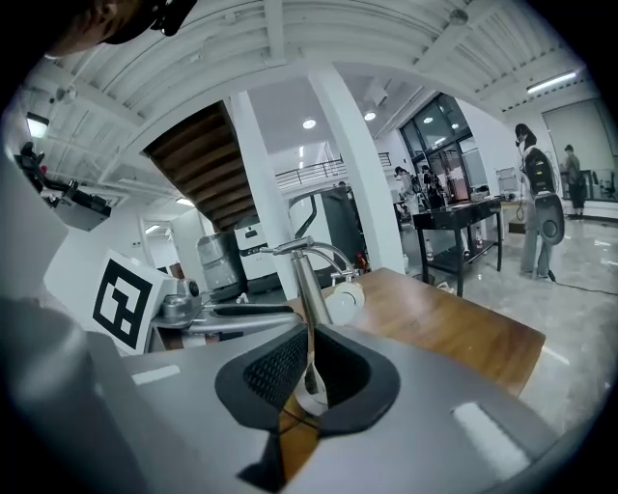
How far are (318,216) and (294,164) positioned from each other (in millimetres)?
5003

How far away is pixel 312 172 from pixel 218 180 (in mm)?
4293

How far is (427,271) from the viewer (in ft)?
4.000

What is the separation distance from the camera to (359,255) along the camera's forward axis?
1.431 m

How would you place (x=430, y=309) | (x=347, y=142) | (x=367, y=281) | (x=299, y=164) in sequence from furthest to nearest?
1. (x=299, y=164)
2. (x=347, y=142)
3. (x=367, y=281)
4. (x=430, y=309)

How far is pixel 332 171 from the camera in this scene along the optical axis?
5.393 meters

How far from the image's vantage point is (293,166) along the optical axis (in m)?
5.297

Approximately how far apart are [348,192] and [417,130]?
5507 mm

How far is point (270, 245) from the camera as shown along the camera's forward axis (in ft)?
3.927

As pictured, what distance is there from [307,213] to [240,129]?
1027mm

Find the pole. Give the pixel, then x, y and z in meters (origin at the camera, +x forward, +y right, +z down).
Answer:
(307, 310), at (0.158, -0.002, 0.067)

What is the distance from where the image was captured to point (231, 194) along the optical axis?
2211mm

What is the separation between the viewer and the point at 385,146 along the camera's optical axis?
15.774ft

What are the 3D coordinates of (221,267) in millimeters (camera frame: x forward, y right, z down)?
(1960, -1298, 255)

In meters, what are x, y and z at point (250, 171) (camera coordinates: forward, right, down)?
(1.102, -0.500, -0.674)

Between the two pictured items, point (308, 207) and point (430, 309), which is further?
point (308, 207)

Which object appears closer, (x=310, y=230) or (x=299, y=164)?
(x=310, y=230)

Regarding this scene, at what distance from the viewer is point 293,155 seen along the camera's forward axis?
5.148 meters
